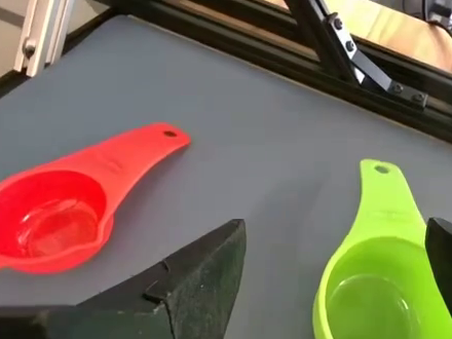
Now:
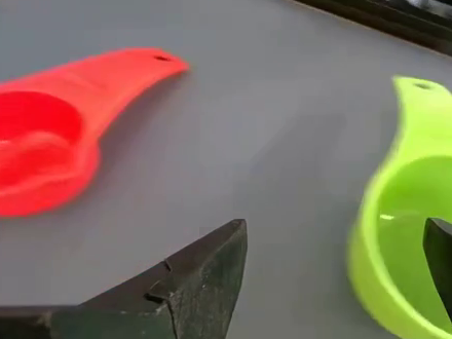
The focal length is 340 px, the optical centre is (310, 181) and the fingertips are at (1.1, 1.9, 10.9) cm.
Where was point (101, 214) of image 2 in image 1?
[114, 272]
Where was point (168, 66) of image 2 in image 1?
[175, 141]
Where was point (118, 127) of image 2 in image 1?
[130, 194]
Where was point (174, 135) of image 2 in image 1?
[176, 201]
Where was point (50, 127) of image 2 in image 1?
[82, 201]
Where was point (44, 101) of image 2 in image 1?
[78, 178]
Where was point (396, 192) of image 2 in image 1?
[348, 265]
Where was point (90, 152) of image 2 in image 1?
[109, 223]
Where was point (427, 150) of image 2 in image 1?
[376, 232]
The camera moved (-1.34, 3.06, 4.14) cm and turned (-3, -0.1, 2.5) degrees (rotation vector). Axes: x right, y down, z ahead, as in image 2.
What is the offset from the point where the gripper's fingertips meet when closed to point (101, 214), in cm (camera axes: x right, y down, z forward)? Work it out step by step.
Match in image 1: (114, 272)
Lens distortion: small
With the camera's turn undone = (114, 272) rotated by (3, 0.1, -2.5) degrees = (121, 261)
Shift in y = 261 - 214 = 47 px
Pixels from centre = 261 - 181 = 80 px
Depth = (focal length * move down - pixels from centre * move ahead) / shift = (340 * 3.06 - 80 * 4.14) / 47 = (1040.4 - 331.2) / 47 = 709.2 / 47 = 15.1 cm
Right of the camera = (x - centre x) * depth / focal length = (101 - 310) * 15.1 / 340 = -9.3 cm
Down from the camera = (y - centre y) * depth / focal length = (214 - 181) * 15.1 / 340 = 1.5 cm
From the fingertips = (right, down, depth) - fingertips = (-9.3, 1.5, 15.1) - (1.1, 1.9, 10.9) = (-10.4, -0.4, 4.2) cm
Between the fingers? no
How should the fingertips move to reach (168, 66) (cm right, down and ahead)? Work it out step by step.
Match in image 1: (175, 141)
Lens distortion: small
With the camera's turn undone = (175, 141) rotated by (3, 0.1, -2.5) degrees = (173, 129)
Shift in y = 129 - 66 = 63 px
Pixels from centre = 129 - 181 = -52 px
Depth = (focal length * move down - pixels from centre * move ahead) / shift = (340 * 3.06 - (-52) * 4.14) / 63 = (1040.4 - (-215.28)) / 63 = 1255.68 / 63 = 19.9 cm
Right of the camera = (x - centre x) * depth / focal length = (168 - 310) * 19.9 / 340 = -8.3 cm
Down from the camera = (y - centre y) * depth / focal length = (66 - 181) * 19.9 / 340 = -6.7 cm
From the fingertips = (right, down, depth) - fingertips = (-8.3, -6.7, 19.9) - (1.1, 1.9, 10.9) = (-9.4, -8.6, 9.0) cm
Between the fingers? no
